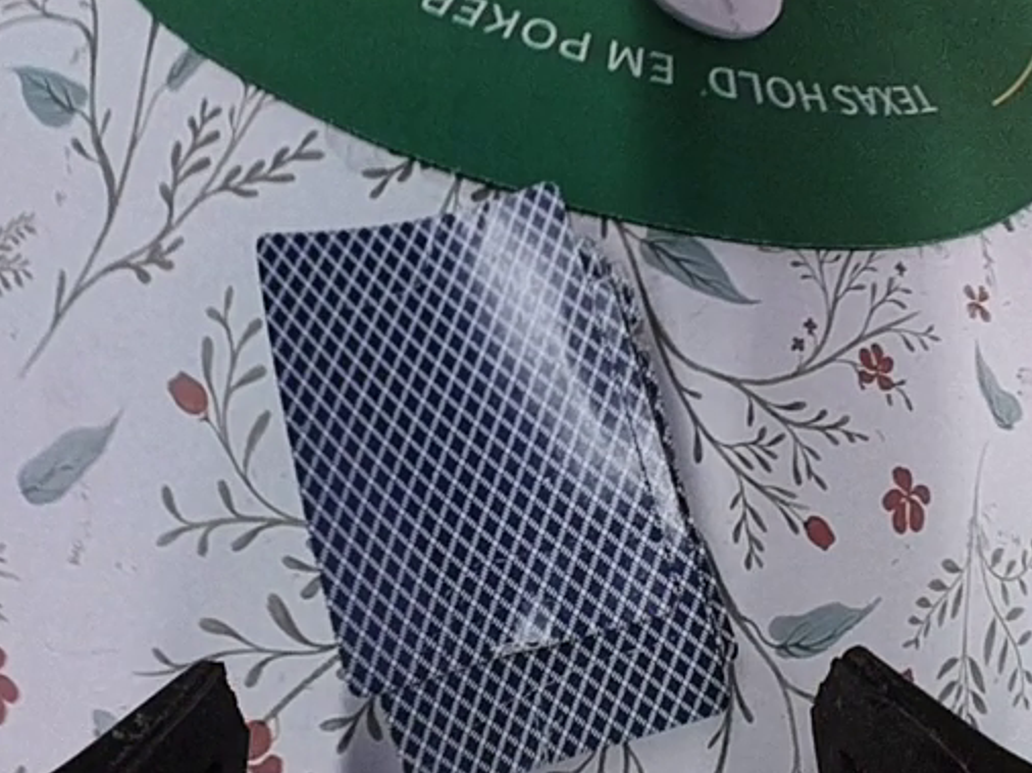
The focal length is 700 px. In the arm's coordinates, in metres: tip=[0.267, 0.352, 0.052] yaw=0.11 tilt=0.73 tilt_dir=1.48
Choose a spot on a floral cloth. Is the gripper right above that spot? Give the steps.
Floral cloth: at (922, 435)
Where the gripper would land: (512, 682)
Offset right in the picture ≈ 0.116 m
Offset up in the picture ≈ 0.045 m
Picture right, in the arm's axes = (cos(yaw), sin(yaw)) = (cos(0.11), sin(0.11)) = (0.994, 0.110)
Picture up, in the arm's axes = (-sin(yaw), cos(yaw)) = (-0.110, 0.994)
Move = offset right · picture right + offset up · picture up = 0.116 · (0.994, 0.110) + 0.045 · (-0.110, 0.994) = (0.110, 0.057) m
Target = tip + move = (0.267, 0.352) + (0.110, 0.057) = (0.377, 0.409) m
Distance to move = √(0.110² + 0.057²) = 0.124 m
Lined up (within 0.02 m)? 0.124 ≥ 0.02, so no
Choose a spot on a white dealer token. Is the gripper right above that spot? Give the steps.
White dealer token: at (733, 1)
Where the gripper would land: (512, 682)
Offset right in the picture ≈ 0.073 m
Offset up in the picture ≈ 0.172 m
Picture right, in the arm's axes = (cos(yaw), sin(yaw)) = (cos(0.11), sin(0.11)) = (0.994, 0.110)
Picture up, in the arm's axes = (-sin(yaw), cos(yaw)) = (-0.110, 0.994)
Move = offset right · picture right + offset up · picture up = 0.073 · (0.994, 0.110) + 0.172 · (-0.110, 0.994) = (0.054, 0.179) m
Target = tip + move = (0.267, 0.352) + (0.054, 0.179) = (0.321, 0.531) m
Distance to move = √(0.054² + 0.179²) = 0.187 m
Lined up (within 0.02 m)? 0.187 ≥ 0.02, so no
